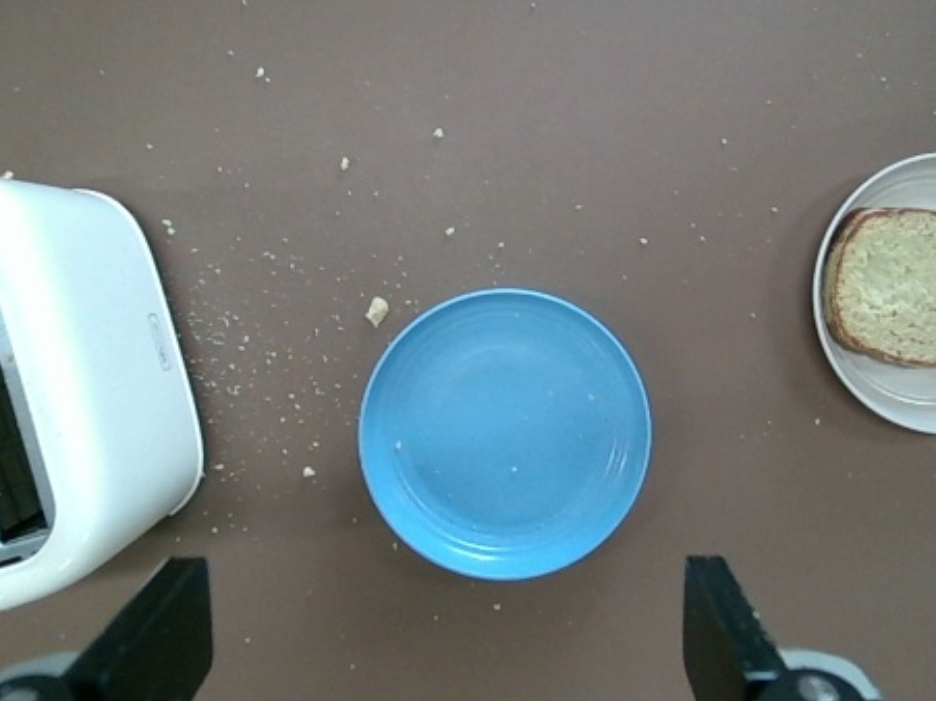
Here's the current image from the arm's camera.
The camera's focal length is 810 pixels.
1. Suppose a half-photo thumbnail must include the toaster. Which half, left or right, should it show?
Left.
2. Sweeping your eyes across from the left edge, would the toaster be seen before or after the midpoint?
Before.
